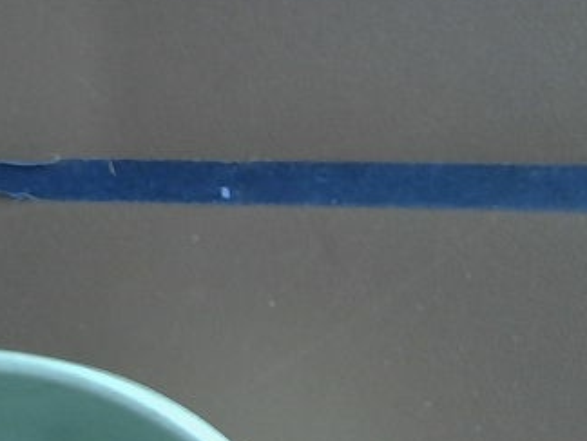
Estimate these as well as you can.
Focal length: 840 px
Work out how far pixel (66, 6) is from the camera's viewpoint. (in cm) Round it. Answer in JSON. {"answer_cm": 19}
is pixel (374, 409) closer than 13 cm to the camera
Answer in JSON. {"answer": false}
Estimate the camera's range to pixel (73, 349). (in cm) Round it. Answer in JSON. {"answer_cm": 19}
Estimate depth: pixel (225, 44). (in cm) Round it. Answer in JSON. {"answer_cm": 19}
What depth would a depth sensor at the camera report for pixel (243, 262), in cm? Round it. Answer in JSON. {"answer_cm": 19}
